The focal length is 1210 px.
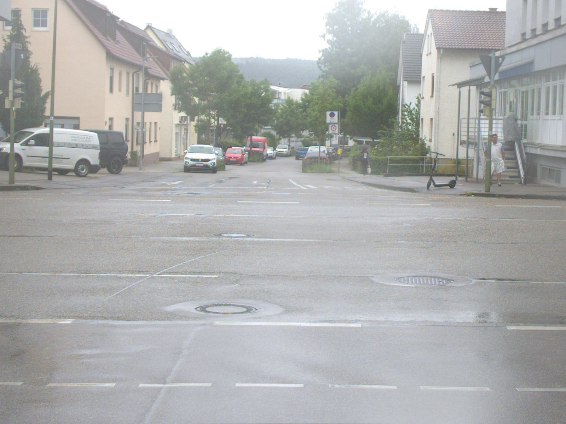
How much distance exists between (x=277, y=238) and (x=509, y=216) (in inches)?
258

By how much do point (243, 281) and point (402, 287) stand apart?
2.09 meters

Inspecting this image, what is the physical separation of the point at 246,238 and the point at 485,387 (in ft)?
38.7

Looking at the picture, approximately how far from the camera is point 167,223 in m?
22.7

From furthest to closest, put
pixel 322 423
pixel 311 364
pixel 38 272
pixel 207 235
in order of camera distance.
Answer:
pixel 207 235
pixel 38 272
pixel 311 364
pixel 322 423

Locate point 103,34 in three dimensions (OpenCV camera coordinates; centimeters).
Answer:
(-972, -956, 6564)

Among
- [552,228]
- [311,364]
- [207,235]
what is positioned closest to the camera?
[311,364]

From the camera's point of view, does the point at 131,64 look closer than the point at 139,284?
No

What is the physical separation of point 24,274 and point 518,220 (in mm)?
11633

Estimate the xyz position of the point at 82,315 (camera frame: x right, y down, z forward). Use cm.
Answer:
(-217, 111, 1308)

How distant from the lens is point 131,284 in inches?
602

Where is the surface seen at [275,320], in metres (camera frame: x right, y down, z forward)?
(-0.08, 1.15, 12.96)

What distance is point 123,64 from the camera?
67.9 metres

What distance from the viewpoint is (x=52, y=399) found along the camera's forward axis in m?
8.68

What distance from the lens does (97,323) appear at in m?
12.5

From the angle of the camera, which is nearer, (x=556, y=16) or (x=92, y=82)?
(x=556, y=16)

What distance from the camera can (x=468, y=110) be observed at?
7408 cm

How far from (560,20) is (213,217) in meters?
21.1

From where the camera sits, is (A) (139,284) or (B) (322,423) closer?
(B) (322,423)

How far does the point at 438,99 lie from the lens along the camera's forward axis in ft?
257

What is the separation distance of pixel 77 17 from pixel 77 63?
2462mm

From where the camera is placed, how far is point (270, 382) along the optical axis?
9.35 m

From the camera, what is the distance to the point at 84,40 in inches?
2584
